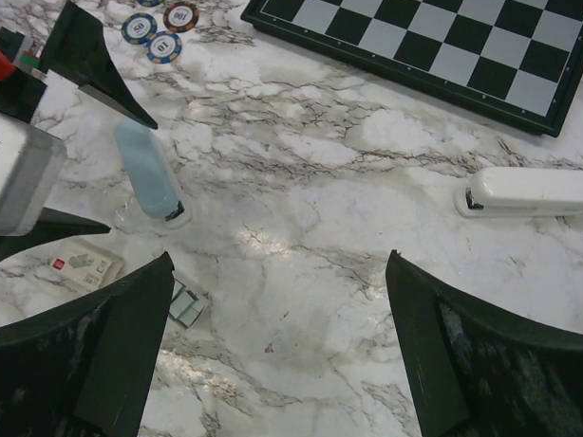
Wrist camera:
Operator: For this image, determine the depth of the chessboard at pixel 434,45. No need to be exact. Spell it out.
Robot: Thirty-five centimetres
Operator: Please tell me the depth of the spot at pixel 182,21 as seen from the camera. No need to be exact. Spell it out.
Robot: Forty centimetres
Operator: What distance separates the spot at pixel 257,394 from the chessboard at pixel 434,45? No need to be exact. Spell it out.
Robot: Thirty-five centimetres
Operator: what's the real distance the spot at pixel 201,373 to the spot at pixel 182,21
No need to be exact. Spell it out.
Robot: Thirty-six centimetres
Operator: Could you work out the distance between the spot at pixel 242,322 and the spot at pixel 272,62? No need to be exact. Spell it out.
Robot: Twenty-six centimetres
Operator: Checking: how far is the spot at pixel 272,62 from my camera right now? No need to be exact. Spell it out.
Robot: Thirty-eight centimetres
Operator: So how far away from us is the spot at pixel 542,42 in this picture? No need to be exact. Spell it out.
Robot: Thirty-four centimetres
